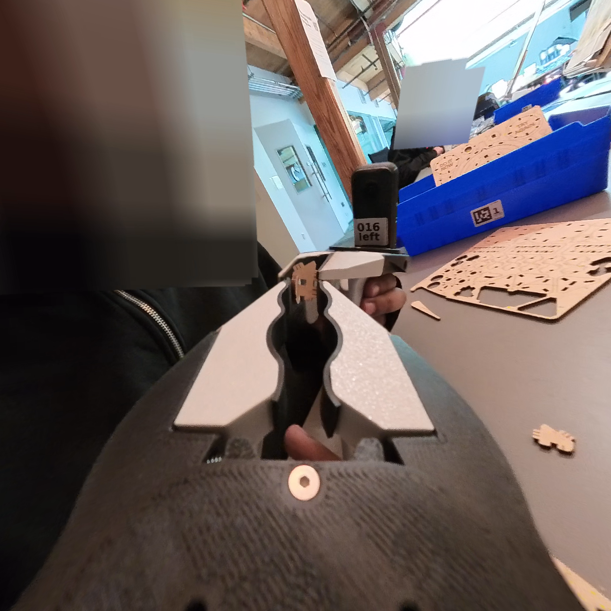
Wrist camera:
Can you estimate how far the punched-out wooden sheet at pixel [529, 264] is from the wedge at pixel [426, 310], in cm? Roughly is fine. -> It comes to 12 centimetres.
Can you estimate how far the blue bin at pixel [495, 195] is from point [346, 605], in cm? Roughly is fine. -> It comes to 51 centimetres.
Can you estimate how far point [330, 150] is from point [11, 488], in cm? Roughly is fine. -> It comes to 209 centimetres.
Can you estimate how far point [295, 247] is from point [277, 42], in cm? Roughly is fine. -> It comes to 303 centimetres.
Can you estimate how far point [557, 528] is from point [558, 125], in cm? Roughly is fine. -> It comes to 63 centimetres.
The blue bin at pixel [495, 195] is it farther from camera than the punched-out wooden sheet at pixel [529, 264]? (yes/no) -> Yes
